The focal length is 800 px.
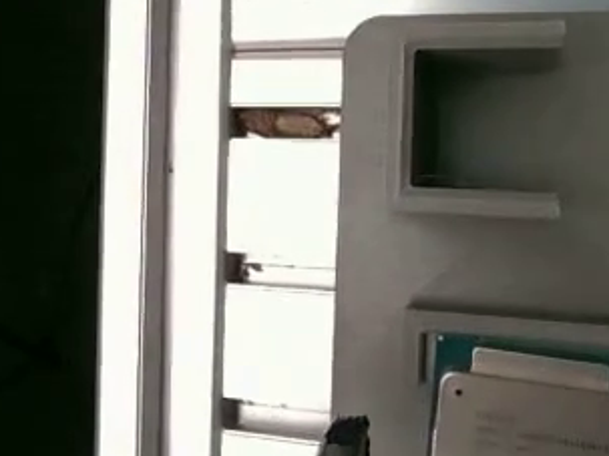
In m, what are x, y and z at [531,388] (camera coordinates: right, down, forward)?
(0.047, 0.033, 0.179)

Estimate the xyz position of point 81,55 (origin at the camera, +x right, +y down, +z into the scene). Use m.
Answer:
(-0.302, -0.234, 1.037)

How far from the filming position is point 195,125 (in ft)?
0.63

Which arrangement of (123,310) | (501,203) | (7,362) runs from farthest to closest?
(7,362) > (123,310) > (501,203)

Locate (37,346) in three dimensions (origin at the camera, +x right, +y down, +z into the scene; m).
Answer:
(-0.368, 0.164, 1.074)

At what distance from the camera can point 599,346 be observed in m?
0.17

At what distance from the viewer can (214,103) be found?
0.624ft

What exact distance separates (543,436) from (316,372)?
1.96 inches

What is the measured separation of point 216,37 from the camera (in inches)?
7.43

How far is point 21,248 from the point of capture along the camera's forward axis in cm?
107.0

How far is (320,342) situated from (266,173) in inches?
1.64

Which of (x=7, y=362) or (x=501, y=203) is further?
(x=7, y=362)

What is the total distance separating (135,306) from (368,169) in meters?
0.06

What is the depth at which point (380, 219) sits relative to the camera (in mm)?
186

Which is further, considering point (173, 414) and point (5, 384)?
point (5, 384)

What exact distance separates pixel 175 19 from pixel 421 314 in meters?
0.09

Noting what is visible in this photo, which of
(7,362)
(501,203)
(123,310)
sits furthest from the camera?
(7,362)

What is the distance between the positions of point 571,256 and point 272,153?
0.07 metres

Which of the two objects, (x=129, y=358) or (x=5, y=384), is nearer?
(x=129, y=358)

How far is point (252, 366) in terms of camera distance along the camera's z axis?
0.639 ft

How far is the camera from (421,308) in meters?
0.19

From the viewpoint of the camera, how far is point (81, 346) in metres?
1.06

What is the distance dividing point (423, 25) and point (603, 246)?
0.194ft
